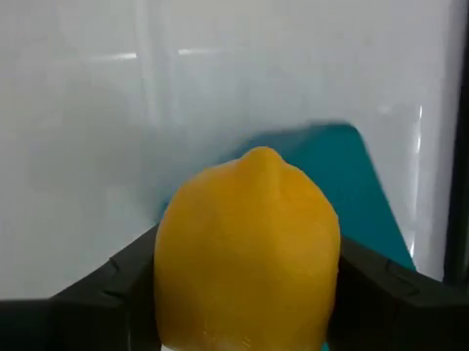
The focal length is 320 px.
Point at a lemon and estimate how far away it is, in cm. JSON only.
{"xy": [245, 261], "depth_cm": 6.8}
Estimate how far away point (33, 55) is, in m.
0.17
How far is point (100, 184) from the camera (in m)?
0.19
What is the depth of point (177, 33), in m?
0.19
